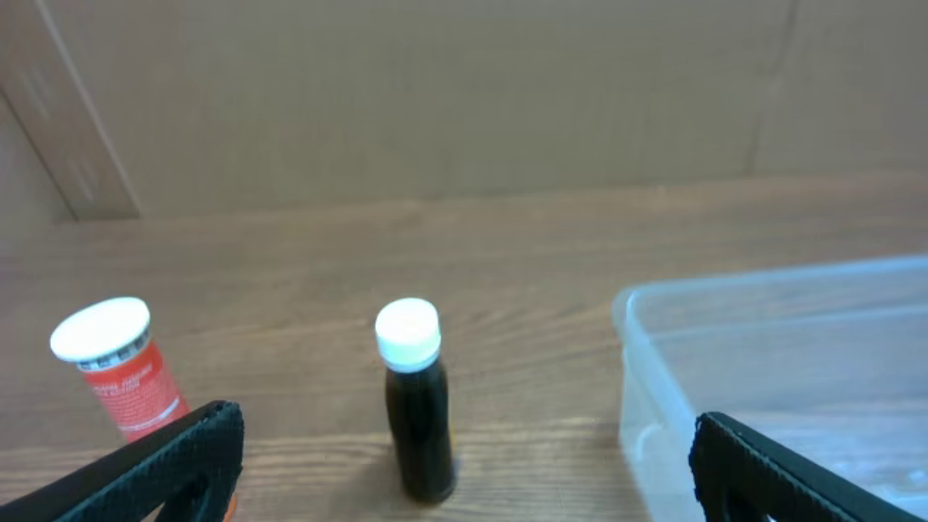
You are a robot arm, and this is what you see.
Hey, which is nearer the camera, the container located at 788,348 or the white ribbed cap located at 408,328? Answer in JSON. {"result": "white ribbed cap"}
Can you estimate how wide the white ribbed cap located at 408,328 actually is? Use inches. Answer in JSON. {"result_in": 1.1}
